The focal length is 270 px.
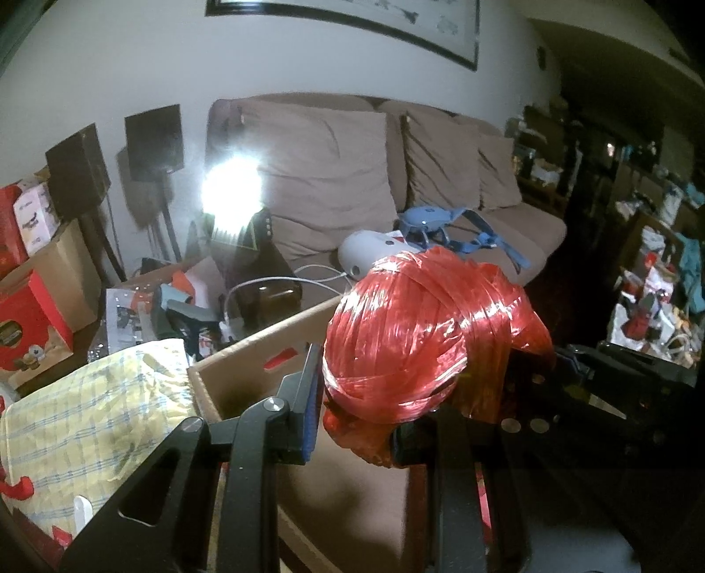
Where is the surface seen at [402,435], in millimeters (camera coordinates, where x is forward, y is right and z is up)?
(71, 15, -45)

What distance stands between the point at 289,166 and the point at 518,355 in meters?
0.790

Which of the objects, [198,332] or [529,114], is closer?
[198,332]

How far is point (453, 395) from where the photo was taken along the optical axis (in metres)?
0.084

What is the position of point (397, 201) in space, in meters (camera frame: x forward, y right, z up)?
(1.105, 0.197, 0.350)

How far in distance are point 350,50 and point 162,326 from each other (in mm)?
1277

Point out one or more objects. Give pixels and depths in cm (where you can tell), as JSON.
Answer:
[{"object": "yellow checked cloth", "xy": [88, 423]}, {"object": "bright lamp", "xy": [229, 194], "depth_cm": 47.8}, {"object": "open cardboard box", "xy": [247, 366], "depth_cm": 29.4}]

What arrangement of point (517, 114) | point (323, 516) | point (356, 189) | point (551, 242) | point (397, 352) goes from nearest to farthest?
1. point (397, 352)
2. point (323, 516)
3. point (356, 189)
4. point (551, 242)
5. point (517, 114)

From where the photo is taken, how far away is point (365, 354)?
81mm

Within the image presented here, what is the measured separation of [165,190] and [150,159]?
227 mm

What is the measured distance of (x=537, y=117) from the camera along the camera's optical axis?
190.2 cm

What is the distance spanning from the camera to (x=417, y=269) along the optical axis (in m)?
0.097

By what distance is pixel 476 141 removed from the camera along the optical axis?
1246 millimetres

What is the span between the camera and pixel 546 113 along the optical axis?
203.7 centimetres

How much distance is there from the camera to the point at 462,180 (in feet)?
3.927

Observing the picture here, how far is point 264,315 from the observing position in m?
0.412

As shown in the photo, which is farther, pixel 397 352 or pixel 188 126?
pixel 188 126

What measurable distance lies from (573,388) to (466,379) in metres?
0.050
